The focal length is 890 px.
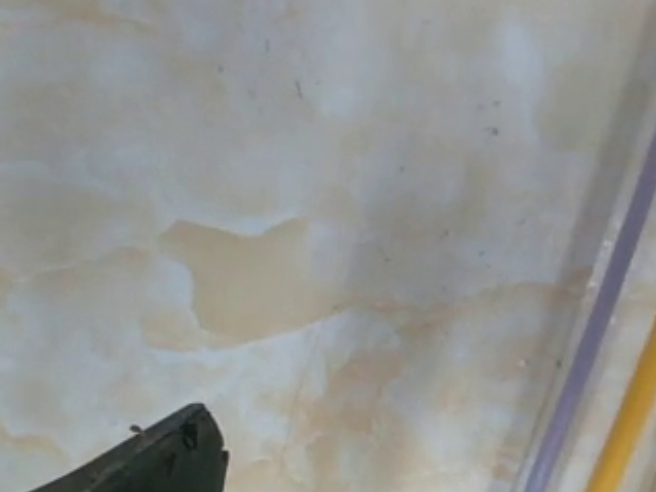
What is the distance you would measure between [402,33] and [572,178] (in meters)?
0.052

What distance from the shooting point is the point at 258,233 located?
20.6 centimetres

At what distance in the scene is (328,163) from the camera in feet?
0.670

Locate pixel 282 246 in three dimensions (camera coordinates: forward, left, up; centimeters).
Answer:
(20.7, 0.9, 0.0)

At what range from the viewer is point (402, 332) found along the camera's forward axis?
0.212 m

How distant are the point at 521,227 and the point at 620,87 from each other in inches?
1.58

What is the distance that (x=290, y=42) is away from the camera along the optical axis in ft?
0.653

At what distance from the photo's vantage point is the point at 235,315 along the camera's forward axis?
0.687 feet

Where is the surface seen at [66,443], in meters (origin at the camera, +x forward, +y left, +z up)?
(0.212, 0.059, -0.046)

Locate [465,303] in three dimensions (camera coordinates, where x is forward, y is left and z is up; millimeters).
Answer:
(212, -33, -14)

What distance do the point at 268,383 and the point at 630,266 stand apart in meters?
0.092

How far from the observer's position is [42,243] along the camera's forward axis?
0.670 ft

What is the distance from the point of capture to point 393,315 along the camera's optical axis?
211 millimetres

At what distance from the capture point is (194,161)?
20.3 cm

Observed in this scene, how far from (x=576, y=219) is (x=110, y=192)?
106 mm

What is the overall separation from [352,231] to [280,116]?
30 mm

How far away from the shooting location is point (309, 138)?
0.666 feet

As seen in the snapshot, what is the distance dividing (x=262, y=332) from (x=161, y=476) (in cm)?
8.9
